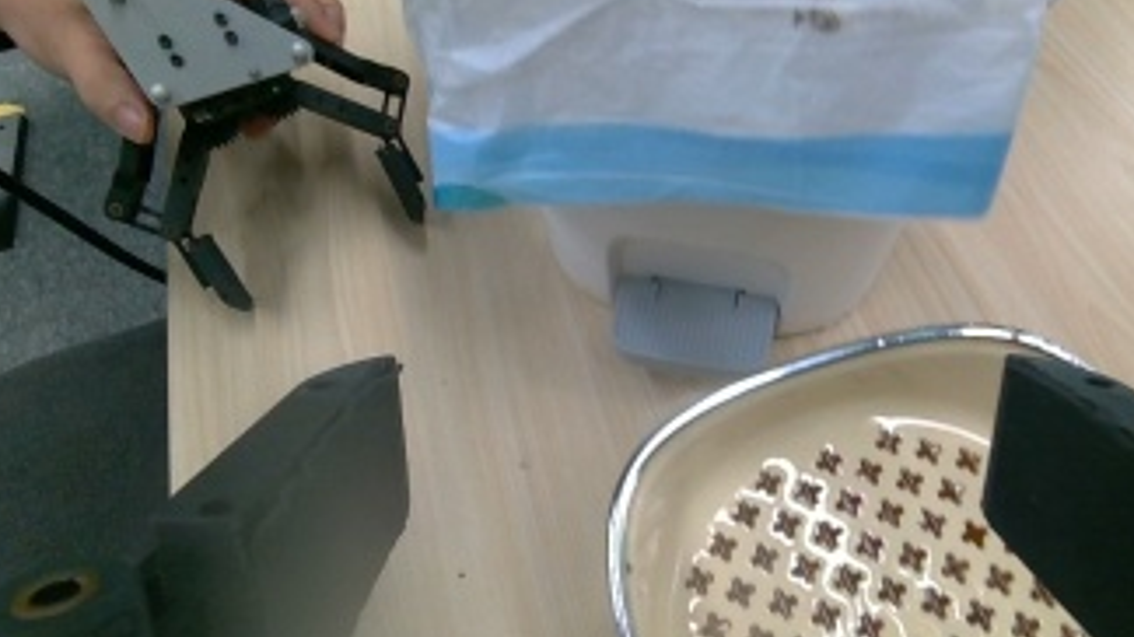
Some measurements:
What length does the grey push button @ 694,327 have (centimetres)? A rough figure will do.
roughly 6 cm
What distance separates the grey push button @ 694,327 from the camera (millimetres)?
roughly 321 mm
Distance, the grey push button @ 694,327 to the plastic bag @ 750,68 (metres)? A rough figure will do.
roughly 0.16 m
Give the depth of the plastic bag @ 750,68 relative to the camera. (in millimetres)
roughly 169 mm
